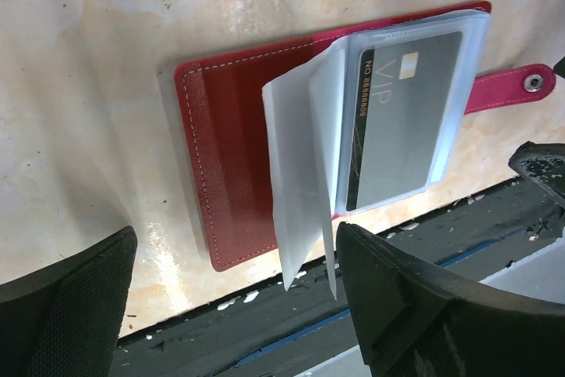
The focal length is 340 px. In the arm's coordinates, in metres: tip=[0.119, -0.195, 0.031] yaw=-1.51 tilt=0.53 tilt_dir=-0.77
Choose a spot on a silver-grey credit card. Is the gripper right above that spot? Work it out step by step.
Silver-grey credit card: at (399, 117)
Where the gripper would land: (224, 208)
Gap right in the picture ≈ 0.088 m
Gap up in the picture ≈ 0.039 m
Picture right, in the arm's axes = (cos(yaw), sin(yaw)) = (cos(-1.51), sin(-1.51)) = (0.061, -0.998)
Picture up, in the arm's axes = (-sin(yaw), cos(yaw)) = (0.998, 0.061)
Move = gap right × picture right + gap up × picture up = 0.088 × (0.061, -0.998) + 0.039 × (0.998, 0.061) = (0.044, -0.085) m
New position = tip + move = (0.119, -0.195) + (0.044, -0.085) = (0.163, -0.280) m
Length of the move = √(0.044² + (-0.085)²) = 0.096 m
Lined up (within 0.02 m)? 0.096 ≥ 0.02, so no
